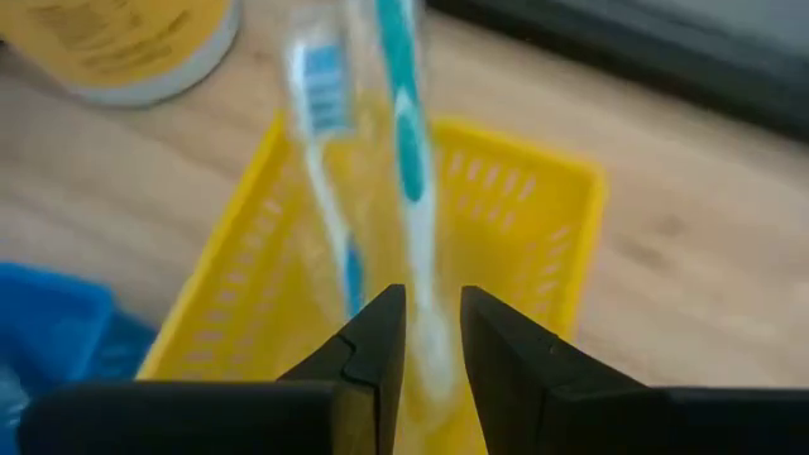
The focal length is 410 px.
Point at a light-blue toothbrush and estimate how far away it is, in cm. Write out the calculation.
Location: (431, 329)
Endpoints: (403, 201), (435, 197)
Span in the image = √((435 − 403)² + (201 − 197)²) = 32 px
True span ≈ 1.1 cm
Depth = focal length × true span / span in the image = 410 × 1.1 / 32 = 14.1 cm
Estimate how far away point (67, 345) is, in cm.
17.6
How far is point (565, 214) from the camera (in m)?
0.145
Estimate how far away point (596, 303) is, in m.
0.178
